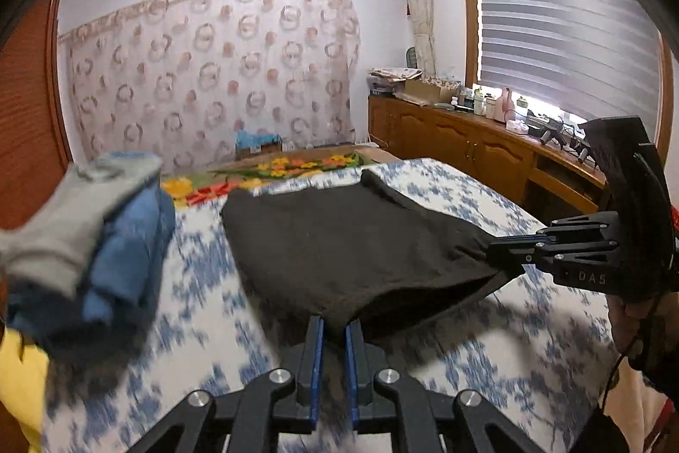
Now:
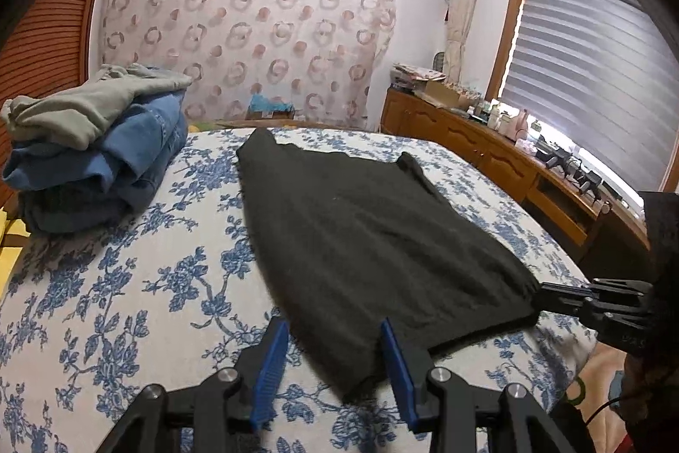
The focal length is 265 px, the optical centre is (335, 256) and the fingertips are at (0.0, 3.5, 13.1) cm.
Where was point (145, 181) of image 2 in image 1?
[144, 297]
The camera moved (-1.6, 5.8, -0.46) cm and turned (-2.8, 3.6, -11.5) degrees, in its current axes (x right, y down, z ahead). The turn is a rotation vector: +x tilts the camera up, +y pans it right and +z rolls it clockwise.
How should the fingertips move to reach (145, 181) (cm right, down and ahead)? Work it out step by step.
Match in image 1: (144, 297)
Lens distortion: too large to triangulate
Depth by eye ≈ 18.3 cm
Right of the camera ≈ -16.9 cm
Down from the camera ≈ -6.6 cm
Offset = (right, down, depth) - fingertips = (-16.9, -6.6, 18.3) - (0.0, 3.5, 13.1) = (-16.9, -10.1, 5.2) cm
Would the fingertips close on that exact spot? no
